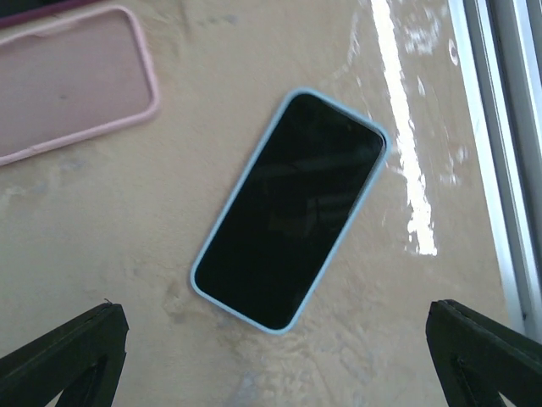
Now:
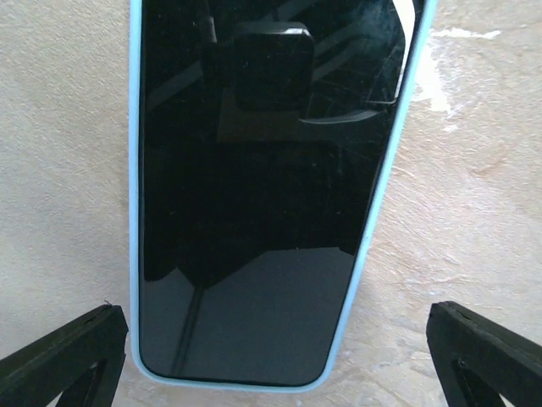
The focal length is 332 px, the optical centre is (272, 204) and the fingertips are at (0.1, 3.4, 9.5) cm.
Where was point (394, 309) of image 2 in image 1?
[339, 307]
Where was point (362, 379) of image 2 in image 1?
[307, 356]
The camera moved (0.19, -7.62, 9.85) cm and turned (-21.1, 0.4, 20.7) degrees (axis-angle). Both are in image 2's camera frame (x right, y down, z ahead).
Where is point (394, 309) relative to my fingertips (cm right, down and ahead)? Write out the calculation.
In image 1: (339, 307)
Lens distortion: small
With the camera's turn undone = (339, 307) rotated by (21.1, -0.4, -20.7) degrees = (344, 155)
Shift in y = 155 − 309 = -154 px
Pixels from centre = 155 − 204 = -49 px
Depth = (focal length × move down − pixels from centre × move ahead) / shift = (332 × (-7.62) − (-49) × 9.85) / (-154) = (-2529.84 − (-482.65)) / (-154) = -2047.19 / (-154) = 13.3 cm
Right of the camera = (x − centre x) × depth / focal length = (394 − 272) × 13.3 / 332 = 4.9 cm
Down from the camera = (y − centre y) × depth / focal length = (309 − 204) × 13.3 / 332 = 4.2 cm
From the fingertips = (right, down, depth) − fingertips = (4.9, 4.2, 13.3) − (0.1, 3.4, 9.5) = (4.8, 0.8, 3.8) cm
If I closed now, would that point be between the fingertips? no
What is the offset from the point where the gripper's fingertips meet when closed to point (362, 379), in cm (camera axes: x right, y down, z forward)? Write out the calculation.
In image 1: (307, 356)
Lens distortion: small
With the camera's turn undone = (307, 356) rotated by (21.1, -0.4, -20.7) degrees = (328, 207)
Shift in y = 207 − 379 = -172 px
Pixels from centre = 207 − 204 = 3 px
Depth = (focal length × move down − pixels from centre × move ahead) / shift = (332 × (-7.62) − 3 × 9.85) / (-172) = (-2529.84 − 29.55) / (-172) = -2559.39 / (-172) = 14.9 cm
Right of the camera = (x − centre x) × depth / focal length = (362 − 272) × 14.9 / 332 = 4.0 cm
Down from the camera = (y − centre y) × depth / focal length = (379 − 204) × 14.9 / 332 = 7.9 cm
From the fingertips = (right, down, depth) − fingertips = (4.0, 7.9, 14.9) − (0.1, 3.4, 9.5) = (3.9, 4.5, 5.4) cm
If I closed now, would that point be between the fingertips? no
